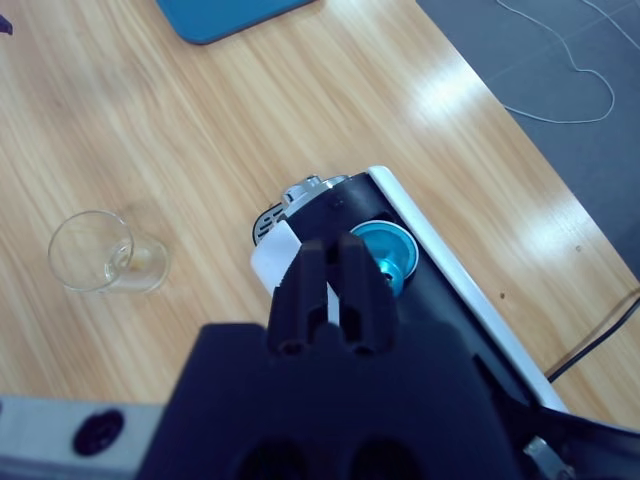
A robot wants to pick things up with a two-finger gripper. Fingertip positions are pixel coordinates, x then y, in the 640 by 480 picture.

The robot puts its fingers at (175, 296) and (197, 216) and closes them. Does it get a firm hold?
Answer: No

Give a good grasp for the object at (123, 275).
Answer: [[124, 305], [139, 223]]

